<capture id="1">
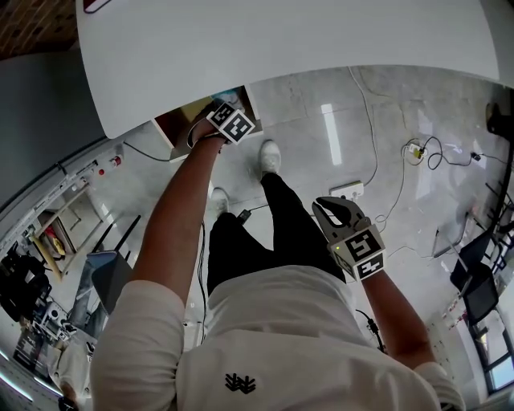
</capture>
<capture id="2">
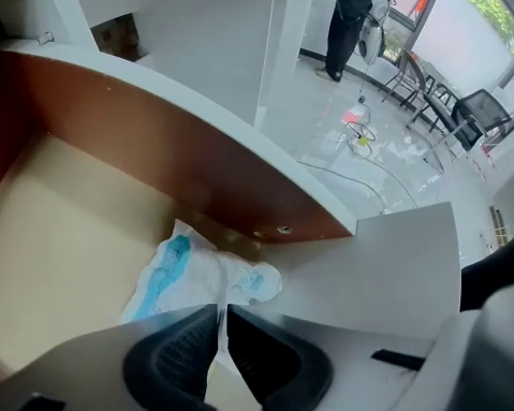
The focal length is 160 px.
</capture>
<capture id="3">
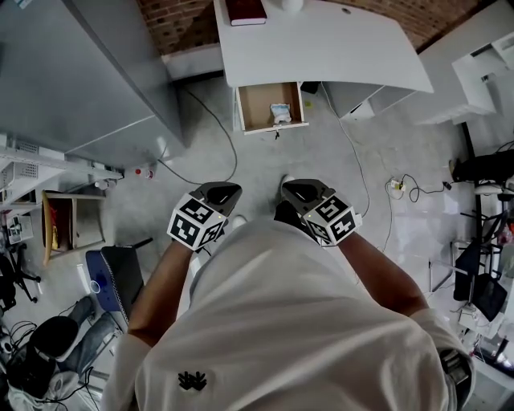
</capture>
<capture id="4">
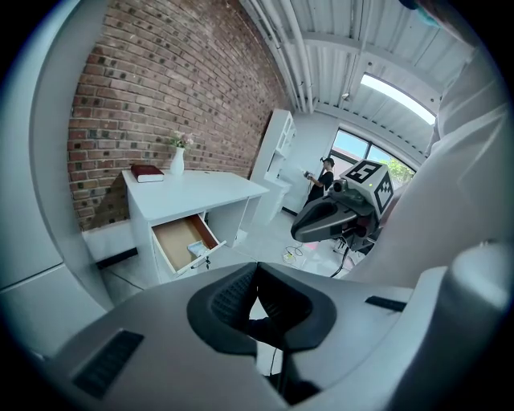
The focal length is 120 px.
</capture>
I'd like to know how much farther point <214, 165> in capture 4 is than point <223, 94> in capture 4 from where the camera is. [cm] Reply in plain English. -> The camera's distance to point <214, 165> in capture 4 is greater than its distance to point <223, 94> in capture 4 by 42 centimetres.
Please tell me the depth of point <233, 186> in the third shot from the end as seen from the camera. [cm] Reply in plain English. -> Point <233, 186> in the third shot from the end is at a depth of 10 centimetres.
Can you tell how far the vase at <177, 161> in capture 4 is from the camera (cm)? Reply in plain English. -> The camera's distance to the vase at <177, 161> in capture 4 comes out to 79 centimetres.
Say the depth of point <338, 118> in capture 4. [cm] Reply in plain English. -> Measured from the camera, point <338, 118> in capture 4 is 242 centimetres away.
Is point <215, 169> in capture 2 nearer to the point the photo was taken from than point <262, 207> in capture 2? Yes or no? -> Yes.
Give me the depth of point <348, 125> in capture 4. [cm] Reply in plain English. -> Point <348, 125> in capture 4 lies at roughly 238 centimetres from the camera.
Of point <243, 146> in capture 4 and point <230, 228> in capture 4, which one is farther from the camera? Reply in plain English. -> Measured from the camera, the farther of point <230, 228> in capture 4 and point <243, 146> in capture 4 is point <243, 146> in capture 4.
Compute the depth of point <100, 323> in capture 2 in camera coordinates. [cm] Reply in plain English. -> From the lens, point <100, 323> in capture 2 is about 8 centimetres away.
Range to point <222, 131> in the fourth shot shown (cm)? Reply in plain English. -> The camera's distance to point <222, 131> in the fourth shot shown comes out to 125 centimetres.
